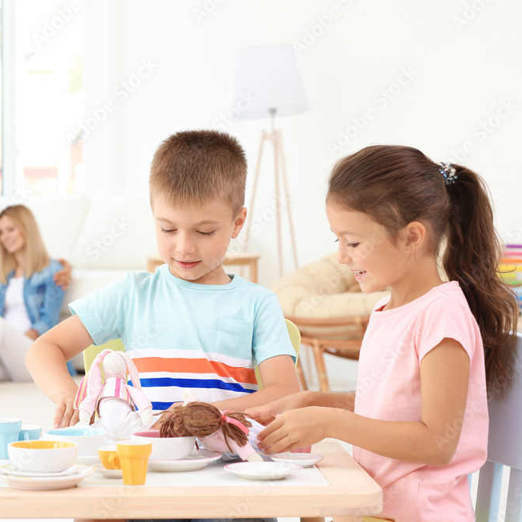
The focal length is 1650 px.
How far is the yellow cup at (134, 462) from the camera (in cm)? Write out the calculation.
Opposite edges: (133, 440), (133, 485)
Physical span ≈ 5.3 cm
Span in pixels = 485 - 440 = 45 px
Distance from the camera = focal length * physical span / span in pixels = 1650 * 5.3 / 45 = 194.3 cm
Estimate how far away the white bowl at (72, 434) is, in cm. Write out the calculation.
Opposite edges: (44, 431), (103, 445)
Physical span ≈ 7.5 cm
Span in pixels = sqrt((103 - 44)^2 + (445 - 431)^2) = 61 px
Distance from the camera = focal length * physical span / span in pixels = 1650 * 7.5 / 61 = 202.9 cm
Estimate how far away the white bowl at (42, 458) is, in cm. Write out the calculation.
Opposite edges: (9, 456), (76, 456)
Physical span ≈ 7.9 cm
Span in pixels = 76 - 9 = 67 px
Distance from the camera = focal length * physical span / span in pixels = 1650 * 7.9 / 67 = 194.6 cm
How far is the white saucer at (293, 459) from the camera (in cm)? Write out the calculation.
Opposite edges: (269, 455), (323, 458)
Physical span ≈ 6.7 cm
Span in pixels = sqrt((323 - 269)^2 + (458 - 455)^2) = 54 px
Distance from the camera = focal length * physical span / span in pixels = 1650 * 6.7 / 54 = 204.7 cm
